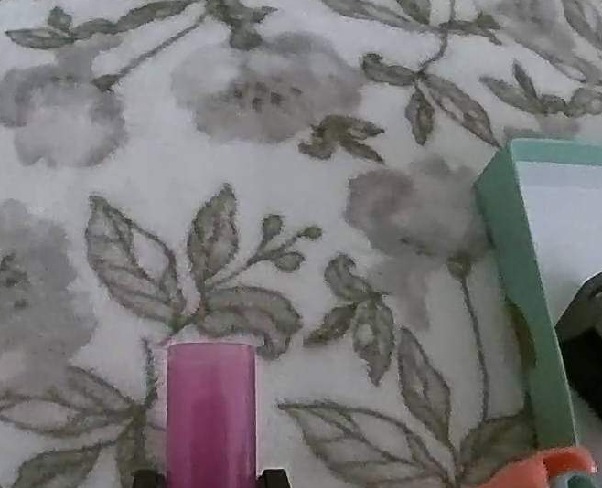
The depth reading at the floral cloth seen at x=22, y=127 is 194 mm.
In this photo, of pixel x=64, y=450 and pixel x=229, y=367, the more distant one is pixel x=64, y=450.
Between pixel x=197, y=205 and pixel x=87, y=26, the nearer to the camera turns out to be pixel x=197, y=205.
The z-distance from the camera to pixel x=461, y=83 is 241 mm.
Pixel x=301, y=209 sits 198 mm from the camera.
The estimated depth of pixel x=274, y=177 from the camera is 201 mm.
